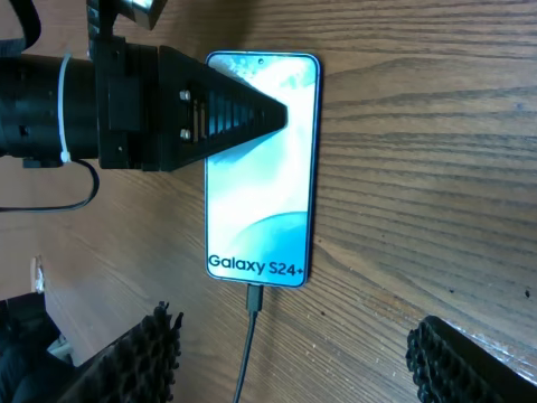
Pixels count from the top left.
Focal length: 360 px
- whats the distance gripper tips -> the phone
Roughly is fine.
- About 7 inches
